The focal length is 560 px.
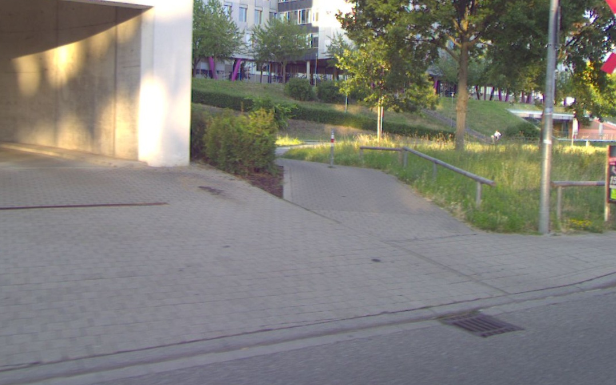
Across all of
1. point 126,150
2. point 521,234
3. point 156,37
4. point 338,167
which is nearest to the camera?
point 521,234

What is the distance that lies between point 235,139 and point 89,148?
4.22 meters

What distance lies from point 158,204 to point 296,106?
50.0 meters

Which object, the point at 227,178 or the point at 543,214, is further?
the point at 227,178

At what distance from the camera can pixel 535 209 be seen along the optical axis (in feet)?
28.1

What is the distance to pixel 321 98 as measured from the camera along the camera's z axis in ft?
215

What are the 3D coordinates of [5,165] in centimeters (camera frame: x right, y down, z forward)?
(-600, -50, 1072)

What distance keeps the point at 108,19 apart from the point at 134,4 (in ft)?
3.27

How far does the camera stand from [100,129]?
1355cm

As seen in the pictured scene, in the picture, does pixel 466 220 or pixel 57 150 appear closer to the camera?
pixel 466 220

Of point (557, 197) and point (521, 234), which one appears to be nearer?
point (521, 234)

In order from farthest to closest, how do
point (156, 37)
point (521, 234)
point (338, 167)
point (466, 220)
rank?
point (338, 167) → point (156, 37) → point (466, 220) → point (521, 234)

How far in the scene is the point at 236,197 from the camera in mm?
9470

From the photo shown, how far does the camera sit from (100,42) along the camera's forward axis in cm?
1332

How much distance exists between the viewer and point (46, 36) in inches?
565

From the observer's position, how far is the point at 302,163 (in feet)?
46.4

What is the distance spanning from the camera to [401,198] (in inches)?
401

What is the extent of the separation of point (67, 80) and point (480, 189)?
10397 mm

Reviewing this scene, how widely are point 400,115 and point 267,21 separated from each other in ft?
70.6

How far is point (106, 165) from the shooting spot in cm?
1164

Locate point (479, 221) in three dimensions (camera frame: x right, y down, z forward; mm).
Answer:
(2517, 392, 8681)

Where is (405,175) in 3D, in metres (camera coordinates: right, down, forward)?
(2.17, -0.40, 12.99)

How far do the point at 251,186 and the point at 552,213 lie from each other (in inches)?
199
